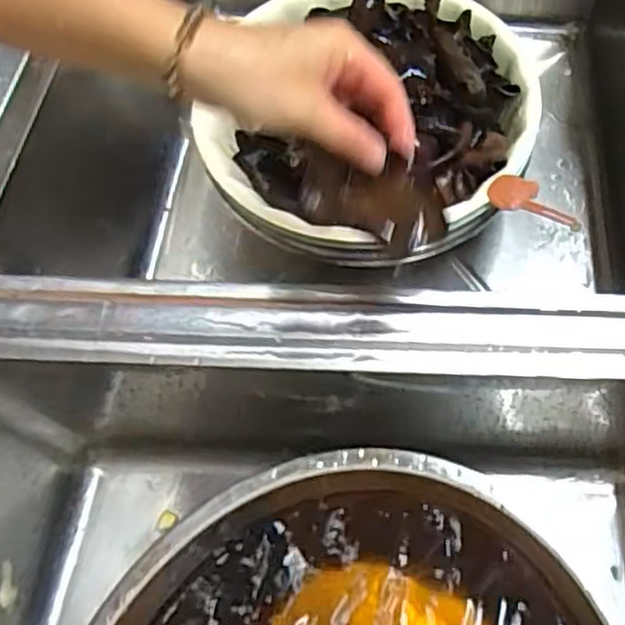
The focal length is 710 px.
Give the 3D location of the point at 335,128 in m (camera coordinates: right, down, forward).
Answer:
(0.011, -0.096, 0.359)

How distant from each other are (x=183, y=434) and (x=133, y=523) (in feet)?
0.282

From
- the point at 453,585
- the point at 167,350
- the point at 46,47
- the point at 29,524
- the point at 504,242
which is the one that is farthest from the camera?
the point at 504,242

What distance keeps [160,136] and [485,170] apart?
0.348m

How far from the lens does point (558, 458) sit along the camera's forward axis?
56.5cm

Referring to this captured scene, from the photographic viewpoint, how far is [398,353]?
0.401 m

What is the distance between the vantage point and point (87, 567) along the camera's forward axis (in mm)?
610

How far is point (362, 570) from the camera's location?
0.496 m

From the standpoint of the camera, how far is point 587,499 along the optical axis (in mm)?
564

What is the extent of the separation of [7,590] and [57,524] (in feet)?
0.235

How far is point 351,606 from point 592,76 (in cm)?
57.1

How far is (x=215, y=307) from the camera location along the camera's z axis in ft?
1.392

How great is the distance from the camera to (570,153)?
2.239ft

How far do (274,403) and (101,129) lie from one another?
0.401 meters

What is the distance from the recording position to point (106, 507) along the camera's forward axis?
622 mm

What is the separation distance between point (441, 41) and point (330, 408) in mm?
334

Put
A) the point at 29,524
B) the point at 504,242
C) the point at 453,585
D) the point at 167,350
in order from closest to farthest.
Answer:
the point at 167,350
the point at 453,585
the point at 29,524
the point at 504,242

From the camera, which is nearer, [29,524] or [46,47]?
[46,47]

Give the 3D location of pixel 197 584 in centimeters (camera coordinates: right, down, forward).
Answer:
(-6.7, 16.6, 50.6)

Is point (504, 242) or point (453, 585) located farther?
point (504, 242)

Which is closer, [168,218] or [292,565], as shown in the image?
[292,565]

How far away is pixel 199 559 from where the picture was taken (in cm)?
51.1

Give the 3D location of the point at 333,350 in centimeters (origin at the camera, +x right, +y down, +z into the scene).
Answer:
(1.3, 1.9, 40.8)
